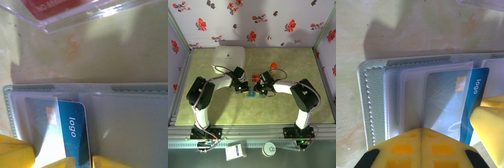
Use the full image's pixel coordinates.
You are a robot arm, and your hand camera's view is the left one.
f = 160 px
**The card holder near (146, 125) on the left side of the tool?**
no

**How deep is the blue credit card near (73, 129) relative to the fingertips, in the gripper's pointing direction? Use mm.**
around 13 millimetres

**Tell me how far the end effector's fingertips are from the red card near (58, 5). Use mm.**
around 83 millimetres

